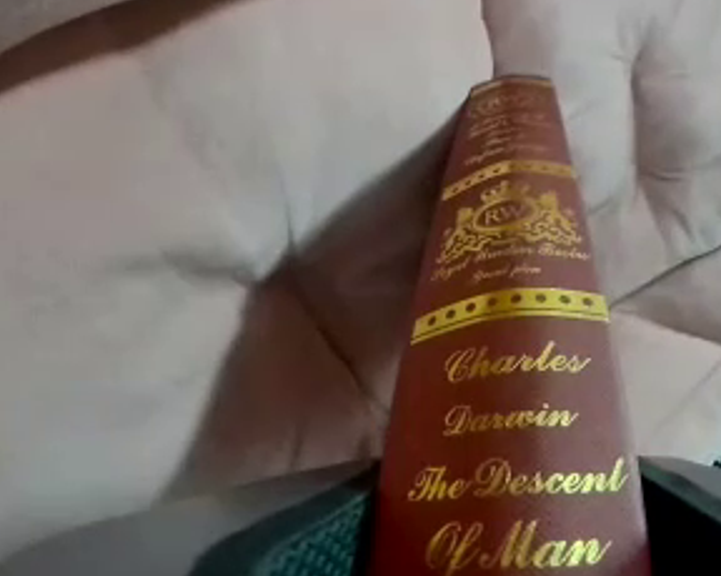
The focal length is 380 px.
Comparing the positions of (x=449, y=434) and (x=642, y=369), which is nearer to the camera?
(x=449, y=434)

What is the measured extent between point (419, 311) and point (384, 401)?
0.456 feet

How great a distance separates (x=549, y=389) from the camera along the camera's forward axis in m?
0.08

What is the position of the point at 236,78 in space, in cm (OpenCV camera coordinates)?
(-3.8, -5.6, 10.3)

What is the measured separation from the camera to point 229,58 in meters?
0.10

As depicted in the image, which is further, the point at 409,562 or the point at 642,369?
the point at 642,369

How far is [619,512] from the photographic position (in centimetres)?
6.3

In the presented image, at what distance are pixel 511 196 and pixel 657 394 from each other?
0.29 metres

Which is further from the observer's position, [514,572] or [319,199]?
[319,199]

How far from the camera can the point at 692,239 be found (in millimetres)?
281

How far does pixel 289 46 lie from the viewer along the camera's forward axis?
11.0 centimetres

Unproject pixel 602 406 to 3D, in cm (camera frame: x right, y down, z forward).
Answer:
(5.7, 3.1, 7.8)

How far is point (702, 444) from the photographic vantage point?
0.24 m

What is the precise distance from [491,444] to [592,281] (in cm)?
5.5

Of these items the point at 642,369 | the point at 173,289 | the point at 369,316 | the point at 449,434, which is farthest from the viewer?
the point at 642,369

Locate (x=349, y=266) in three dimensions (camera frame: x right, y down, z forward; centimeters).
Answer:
(-0.5, -1.0, 18.1)

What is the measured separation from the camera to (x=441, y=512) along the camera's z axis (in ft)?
0.26

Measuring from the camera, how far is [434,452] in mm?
89

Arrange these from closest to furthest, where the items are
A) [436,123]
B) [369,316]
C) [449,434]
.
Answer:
1. [449,434]
2. [436,123]
3. [369,316]

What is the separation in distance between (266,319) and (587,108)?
263 millimetres

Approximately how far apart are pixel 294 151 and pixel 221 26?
45 mm

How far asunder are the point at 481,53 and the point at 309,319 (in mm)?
178

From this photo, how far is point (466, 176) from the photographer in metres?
0.13
